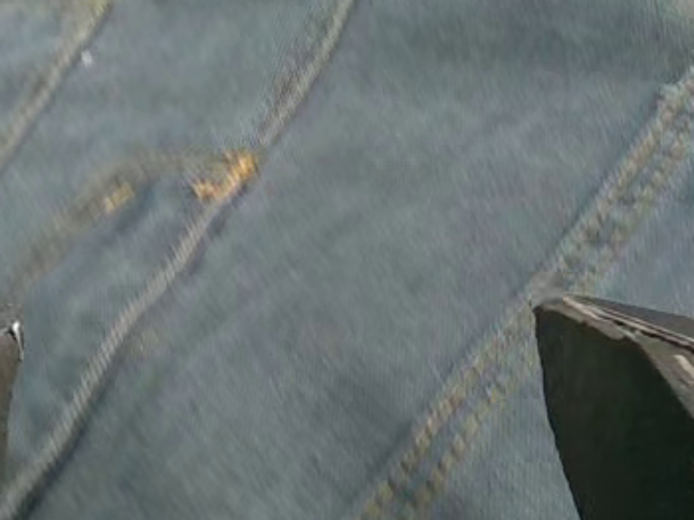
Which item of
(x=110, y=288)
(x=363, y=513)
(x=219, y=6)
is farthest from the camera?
(x=219, y=6)

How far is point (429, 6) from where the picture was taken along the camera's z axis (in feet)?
0.82

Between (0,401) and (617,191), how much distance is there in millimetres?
160

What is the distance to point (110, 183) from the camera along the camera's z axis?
0.736ft

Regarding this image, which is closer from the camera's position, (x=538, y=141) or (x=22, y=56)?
(x=538, y=141)

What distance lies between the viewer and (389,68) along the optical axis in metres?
0.24

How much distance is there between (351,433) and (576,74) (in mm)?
124

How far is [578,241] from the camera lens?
196mm

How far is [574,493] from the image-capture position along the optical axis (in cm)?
9.6

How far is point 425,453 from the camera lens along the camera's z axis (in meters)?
0.16

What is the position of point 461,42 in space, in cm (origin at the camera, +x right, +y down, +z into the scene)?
(3.3, -6.4, 24.0)

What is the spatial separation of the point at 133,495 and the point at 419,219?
0.10 metres

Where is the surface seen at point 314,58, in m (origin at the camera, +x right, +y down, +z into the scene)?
(-0.011, -0.063, 0.248)

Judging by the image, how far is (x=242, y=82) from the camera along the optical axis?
247mm

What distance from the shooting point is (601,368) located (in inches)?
3.50

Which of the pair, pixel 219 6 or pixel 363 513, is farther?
pixel 219 6

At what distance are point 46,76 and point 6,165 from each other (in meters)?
0.04

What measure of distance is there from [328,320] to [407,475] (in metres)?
0.04

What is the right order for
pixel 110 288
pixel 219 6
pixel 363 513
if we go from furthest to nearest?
pixel 219 6 → pixel 110 288 → pixel 363 513

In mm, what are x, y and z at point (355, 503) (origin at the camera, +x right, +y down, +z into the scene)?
(2, 48, 154)

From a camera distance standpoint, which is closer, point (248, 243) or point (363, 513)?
point (363, 513)

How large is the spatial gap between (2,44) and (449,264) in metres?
0.20

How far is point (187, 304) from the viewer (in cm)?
19.0
